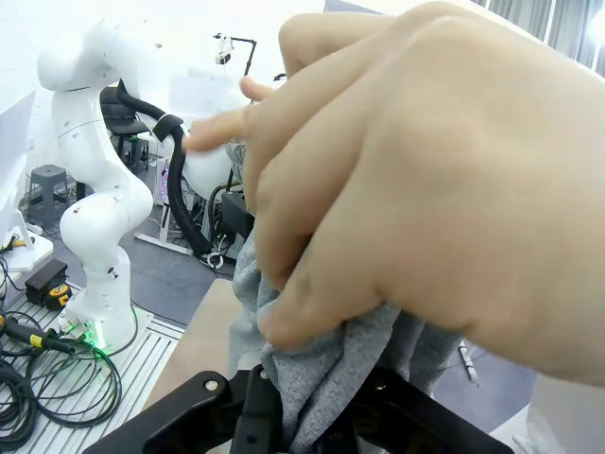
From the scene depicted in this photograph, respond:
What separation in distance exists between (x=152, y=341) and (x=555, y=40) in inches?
203.25

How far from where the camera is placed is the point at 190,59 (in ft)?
11.52

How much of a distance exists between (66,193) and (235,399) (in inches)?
123.80

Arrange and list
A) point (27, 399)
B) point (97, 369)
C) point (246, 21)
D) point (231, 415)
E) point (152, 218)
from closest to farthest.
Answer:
point (231, 415), point (27, 399), point (97, 369), point (152, 218), point (246, 21)

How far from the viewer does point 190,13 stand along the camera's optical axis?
3265mm

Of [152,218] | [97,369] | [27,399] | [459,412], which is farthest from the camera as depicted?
[152,218]

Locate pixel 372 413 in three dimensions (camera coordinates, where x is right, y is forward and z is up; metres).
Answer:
(0.021, 0.094, -0.054)

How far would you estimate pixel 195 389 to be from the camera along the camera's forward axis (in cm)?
9.5

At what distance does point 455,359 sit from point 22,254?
2577mm

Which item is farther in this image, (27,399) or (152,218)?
(152,218)

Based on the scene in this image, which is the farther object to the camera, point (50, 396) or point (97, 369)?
point (97, 369)

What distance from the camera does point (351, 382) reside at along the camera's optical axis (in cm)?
8.7

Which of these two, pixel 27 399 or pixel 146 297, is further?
pixel 146 297

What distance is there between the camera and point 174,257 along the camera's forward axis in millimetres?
2447

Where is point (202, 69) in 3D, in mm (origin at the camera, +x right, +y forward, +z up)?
(-1171, 3569, 1967)

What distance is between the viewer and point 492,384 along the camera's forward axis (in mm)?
2053

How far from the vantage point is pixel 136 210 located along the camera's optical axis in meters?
0.67

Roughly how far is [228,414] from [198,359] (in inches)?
23.69

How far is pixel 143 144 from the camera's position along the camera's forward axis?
341.1 cm

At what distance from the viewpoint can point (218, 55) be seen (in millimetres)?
2196

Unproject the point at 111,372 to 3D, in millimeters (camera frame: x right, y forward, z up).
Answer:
(-445, 666, -313)

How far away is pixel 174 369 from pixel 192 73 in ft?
12.66

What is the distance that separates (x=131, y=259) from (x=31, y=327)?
1745 mm
